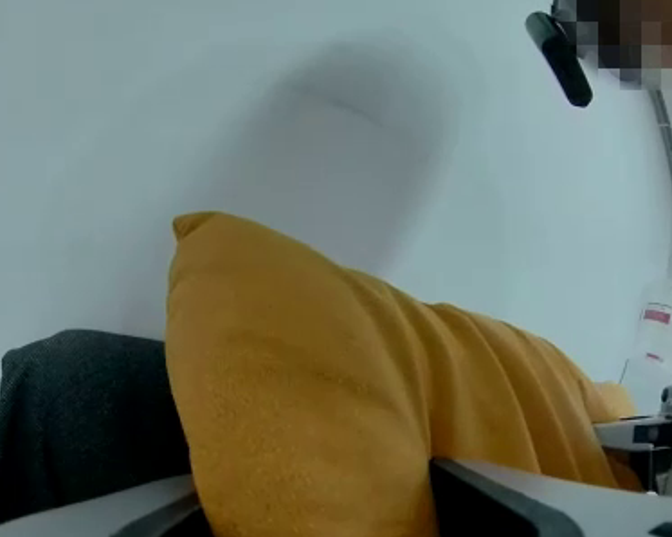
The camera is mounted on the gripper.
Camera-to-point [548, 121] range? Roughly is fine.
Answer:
about 0.46 m
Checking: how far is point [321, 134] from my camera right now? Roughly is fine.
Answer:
about 0.28 m
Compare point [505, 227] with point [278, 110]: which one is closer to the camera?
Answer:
point [278, 110]
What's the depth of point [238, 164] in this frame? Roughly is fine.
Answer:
about 0.25 m
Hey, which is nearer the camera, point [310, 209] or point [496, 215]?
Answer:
point [310, 209]
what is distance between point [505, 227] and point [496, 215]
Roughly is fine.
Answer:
about 0.03 m
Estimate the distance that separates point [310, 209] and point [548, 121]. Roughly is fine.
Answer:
about 0.54 m
